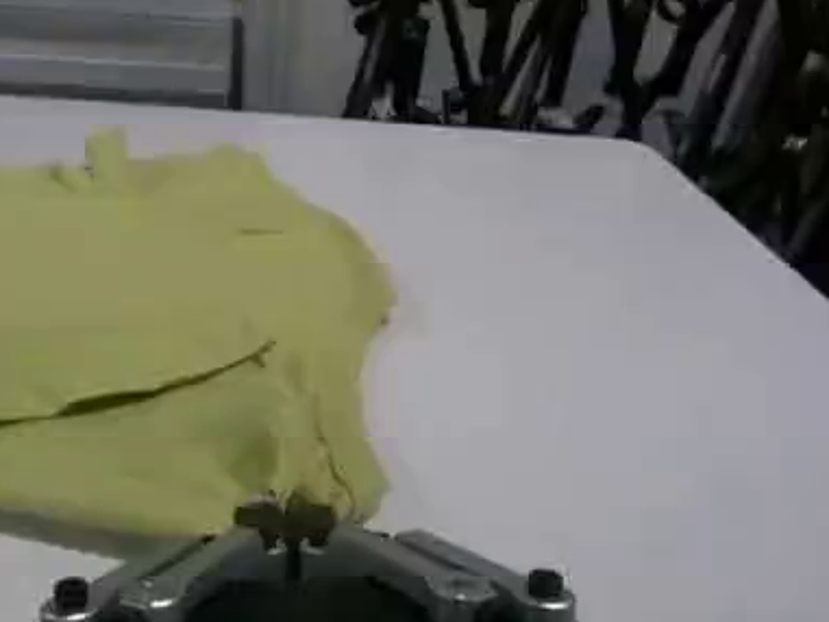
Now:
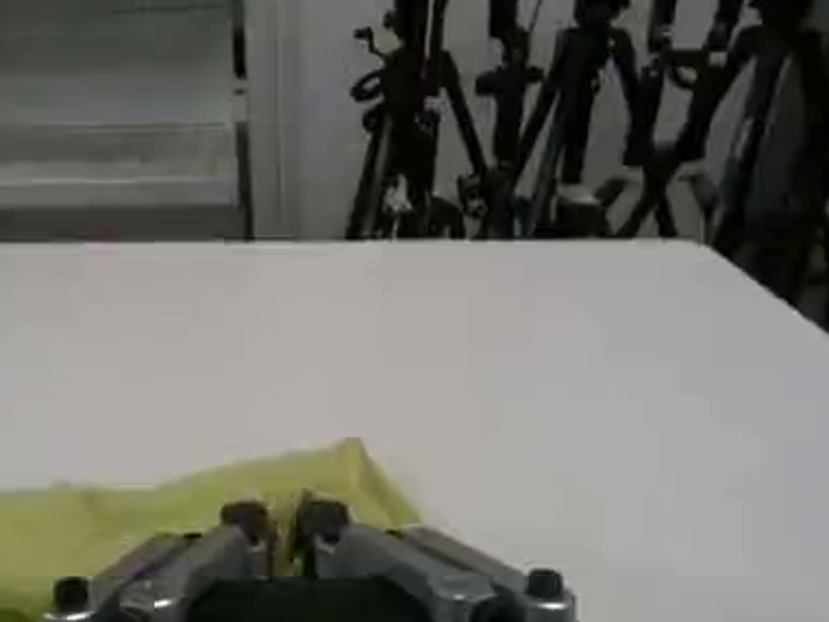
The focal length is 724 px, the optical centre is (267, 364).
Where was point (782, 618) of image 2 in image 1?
[626, 382]
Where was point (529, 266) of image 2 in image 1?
[488, 149]
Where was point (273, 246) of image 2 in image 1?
[261, 116]
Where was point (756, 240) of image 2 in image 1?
[717, 175]
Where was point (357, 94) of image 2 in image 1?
[355, 0]
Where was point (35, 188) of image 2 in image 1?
[33, 63]
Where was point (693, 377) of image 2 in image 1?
[606, 235]
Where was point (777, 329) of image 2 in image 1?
[689, 209]
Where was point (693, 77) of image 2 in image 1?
[679, 11]
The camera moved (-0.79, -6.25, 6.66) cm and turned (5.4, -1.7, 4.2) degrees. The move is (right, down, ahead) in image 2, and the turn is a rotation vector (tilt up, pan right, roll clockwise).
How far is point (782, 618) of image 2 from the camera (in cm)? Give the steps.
Same point in image 1: (626, 382)
Lens distortion: small
With the camera's turn undone = (626, 382) rotated by (-5.4, 1.7, -4.2) degrees = (658, 424)
Parallax in y = 424 - 618 = -194 px
Pixels from centre = 424 - 364 = 60 px
Depth = (focal length × move down - pixels from centre × move ahead) / parallax = (724 × (-6.25) - 60 × 6.66) / (-194) = (-4525 - 399.6) / (-194) = -4924.6 / (-194) = 25.4 cm
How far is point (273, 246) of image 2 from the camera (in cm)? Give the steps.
Same point in image 1: (261, 116)
Lens distortion: small
With the camera's turn undone = (261, 116) rotated by (-5.4, 1.7, -4.2) degrees = (267, 190)
Parallax in y = 190 - 246 = -56 px
Pixels from centre = 190 - 364 = -174 px
Depth = (focal length × move down - pixels from centre × move ahead) / parallax = (724 × (-6.25) - (-174) × 6.66) / (-56) = (-4525 - (-1158.84)) / (-56) = -3366.16 / (-56) = 60.1 cm
